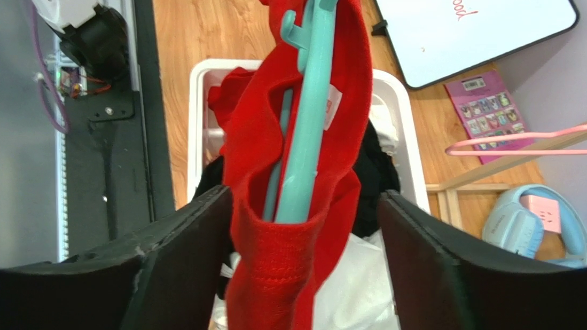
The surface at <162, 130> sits 60 cm from the camera.
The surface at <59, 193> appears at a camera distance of 54 cm.
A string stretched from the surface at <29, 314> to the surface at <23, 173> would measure 62 cm.
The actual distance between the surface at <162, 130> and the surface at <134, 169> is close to 8 cm.
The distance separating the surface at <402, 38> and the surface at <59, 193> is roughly 66 cm.
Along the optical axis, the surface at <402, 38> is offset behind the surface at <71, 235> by 15 cm.
